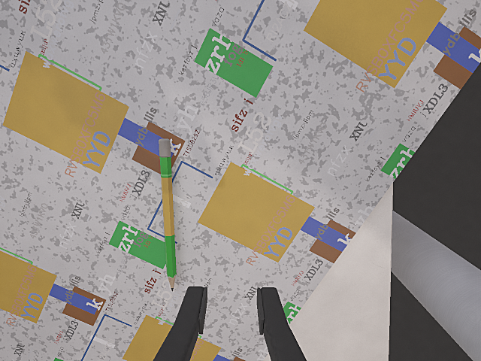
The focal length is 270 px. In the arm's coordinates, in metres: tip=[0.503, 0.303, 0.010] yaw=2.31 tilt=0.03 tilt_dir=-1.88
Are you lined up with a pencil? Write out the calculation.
Pencil: at (167, 209)
Going straight down, the gripper lands at: (235, 227)
Error right in the image ≈ -0.058 m
Error up in the image ≈ 0.019 m
Image right, in the arm's axes = (cos(yaw), sin(yaw)) = (cos(2.31), sin(2.31)) = (-0.674, 0.739)
Image up, in the arm's axes = (-sin(yaw), cos(yaw)) = (-0.739, -0.674)
Move = error right × image right + error up × image up = -0.058 × (-0.674, 0.739) + 0.019 × (-0.739, -0.674) = (0.025, -0.056) m
Target = tip + move = (0.503, 0.303) + (0.025, -0.056) = (0.528, 0.247) m
Length of the move = √(0.025² + (-0.056)²) = 0.061 m
Lined up (within 0.02 m)? 0.061 ≥ 0.02, so no
